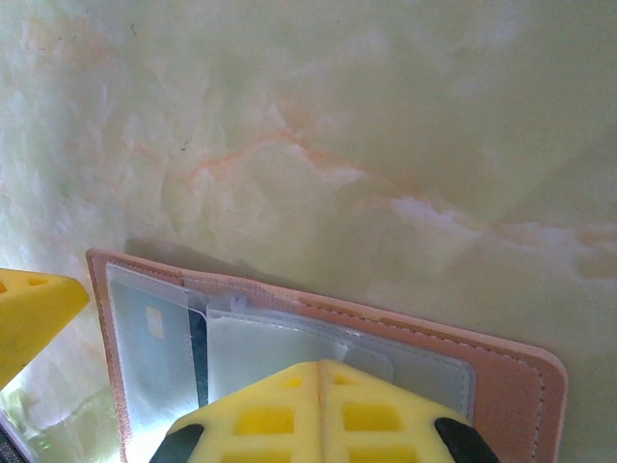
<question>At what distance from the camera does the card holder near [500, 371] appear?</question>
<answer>Looks like 7.4 centimeters.</answer>
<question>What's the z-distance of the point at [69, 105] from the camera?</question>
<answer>It's roughly 15.2 centimeters from the lens.</answer>
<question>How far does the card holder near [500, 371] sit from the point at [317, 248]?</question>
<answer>Looks like 4.8 centimeters.</answer>
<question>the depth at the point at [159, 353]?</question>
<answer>It's about 14.0 centimeters away.</answer>
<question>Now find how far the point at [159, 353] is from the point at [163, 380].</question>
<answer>Best guess: 1.2 centimeters.</answer>
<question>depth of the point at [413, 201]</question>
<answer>About 7.8 centimeters.</answer>
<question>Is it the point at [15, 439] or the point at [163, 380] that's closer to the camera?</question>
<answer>Closer: the point at [163, 380]</answer>
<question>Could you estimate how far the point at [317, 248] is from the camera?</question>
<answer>About 9.5 centimeters from the camera.</answer>
